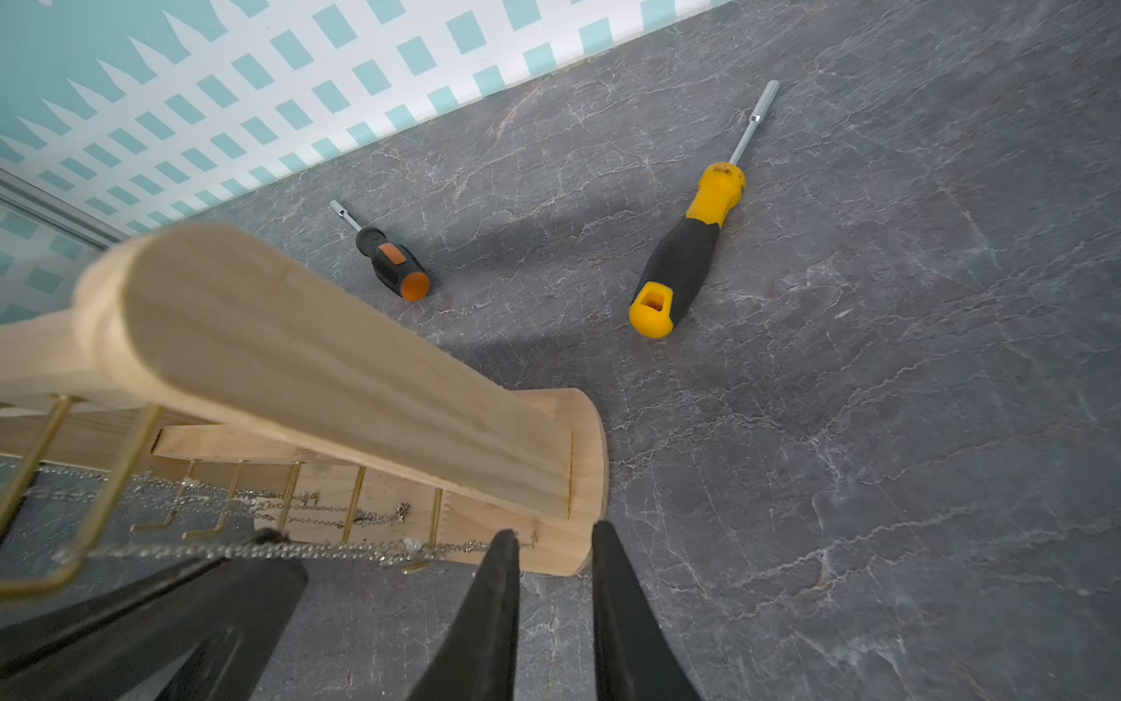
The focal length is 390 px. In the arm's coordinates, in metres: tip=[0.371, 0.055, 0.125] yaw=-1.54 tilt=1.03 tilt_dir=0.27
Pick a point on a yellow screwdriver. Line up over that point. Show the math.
Yellow screwdriver: pixel (686, 255)
Going straight down, the gripper lands at: (641, 571)
Error right in the picture ≈ 0.045 m
Error up in the picture ≈ 0.145 m
Picture right, in the arm's axes = (cos(yaw), sin(yaw)) = (cos(-1.54), sin(-1.54)) = (0.031, -1.000)
Picture up, in the arm's axes = (-sin(yaw), cos(yaw)) = (1.000, 0.031)
Move = error right * picture right + error up * picture up = 0.045 * (0.031, -1.000) + 0.145 * (1.000, 0.031) = (0.146, -0.041) m
Target = tip + move = (0.371, 0.055) + (0.146, -0.041) = (0.517, 0.014) m
Distance to move = sqrt(0.146^2 + (-0.041)^2) = 0.152 m
Lined up before moving (within 0.02 m)? 0.152 >= 0.02, so no
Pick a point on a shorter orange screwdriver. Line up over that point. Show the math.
Shorter orange screwdriver: pixel (390, 263)
Going straight down, the gripper lands at: (641, 571)
Error right in the picture ≈ -0.167 m
Error up in the picture ≈ 0.194 m
Picture right, in the arm's axes = (cos(yaw), sin(yaw)) = (cos(-1.54), sin(-1.54)) = (0.031, -1.000)
Picture up, in the arm's axes = (-sin(yaw), cos(yaw)) = (1.000, 0.031)
Move = error right * picture right + error up * picture up = -0.167 * (0.031, -1.000) + 0.194 * (1.000, 0.031) = (0.189, 0.173) m
Target = tip + move = (0.371, 0.055) + (0.189, 0.173) = (0.560, 0.228) m
Distance to move = sqrt(0.189^2 + 0.173^2) = 0.256 m
Lined up before moving (within 0.02 m)? 0.256 >= 0.02, so no
